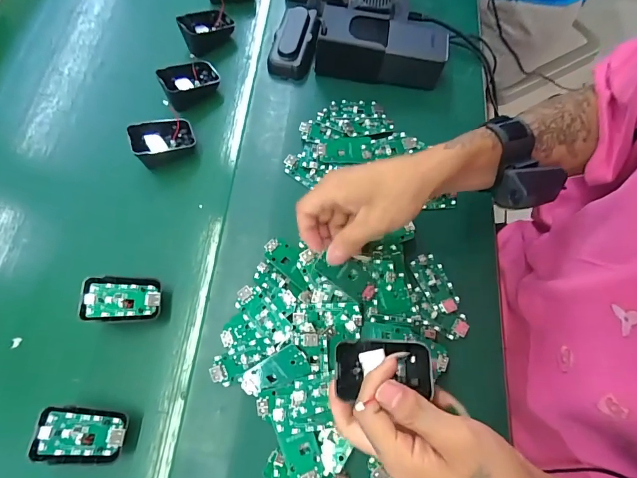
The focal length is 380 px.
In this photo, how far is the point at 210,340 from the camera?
0.367 meters

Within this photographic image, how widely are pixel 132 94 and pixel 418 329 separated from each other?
46.9 cm

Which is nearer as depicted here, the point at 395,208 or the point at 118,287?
the point at 395,208

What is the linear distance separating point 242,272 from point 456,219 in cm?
24.5

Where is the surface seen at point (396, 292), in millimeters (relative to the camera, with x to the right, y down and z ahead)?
(76, 52, 372)

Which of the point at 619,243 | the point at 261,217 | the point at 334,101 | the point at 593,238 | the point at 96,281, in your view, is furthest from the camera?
the point at 334,101

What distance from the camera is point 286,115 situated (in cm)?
46.4

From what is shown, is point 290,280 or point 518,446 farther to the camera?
point 518,446

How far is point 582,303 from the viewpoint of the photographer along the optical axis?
31.8 cm

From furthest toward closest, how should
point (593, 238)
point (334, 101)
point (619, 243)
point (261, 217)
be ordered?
point (334, 101) → point (261, 217) → point (593, 238) → point (619, 243)

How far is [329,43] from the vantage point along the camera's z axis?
44.4 centimetres

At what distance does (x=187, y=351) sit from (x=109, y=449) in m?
0.099

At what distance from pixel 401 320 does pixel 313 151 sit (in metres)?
0.214

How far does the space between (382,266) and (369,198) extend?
89 mm

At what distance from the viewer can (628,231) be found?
27.5 cm

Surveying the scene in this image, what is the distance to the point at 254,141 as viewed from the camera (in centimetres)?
44.4

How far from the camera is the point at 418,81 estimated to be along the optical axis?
18.97 inches

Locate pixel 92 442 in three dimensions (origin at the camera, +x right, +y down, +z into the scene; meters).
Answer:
(-0.193, 0.174, 0.325)

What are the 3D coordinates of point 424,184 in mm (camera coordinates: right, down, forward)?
(86, -45, 309)

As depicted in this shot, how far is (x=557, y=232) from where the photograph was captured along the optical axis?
419mm

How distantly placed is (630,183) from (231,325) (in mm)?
354

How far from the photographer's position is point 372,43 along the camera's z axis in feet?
1.448

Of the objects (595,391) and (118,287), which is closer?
(595,391)
